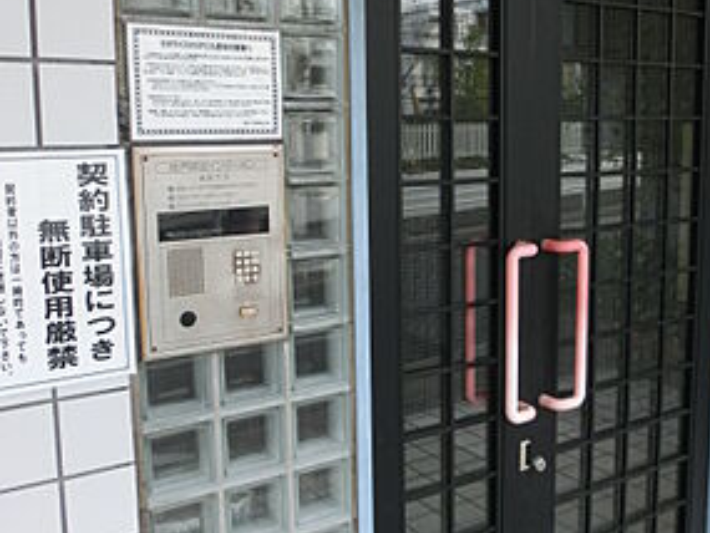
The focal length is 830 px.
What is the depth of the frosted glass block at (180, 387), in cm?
164.7
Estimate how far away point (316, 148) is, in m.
1.714
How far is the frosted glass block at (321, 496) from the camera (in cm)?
188.6
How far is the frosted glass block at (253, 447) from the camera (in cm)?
177.5
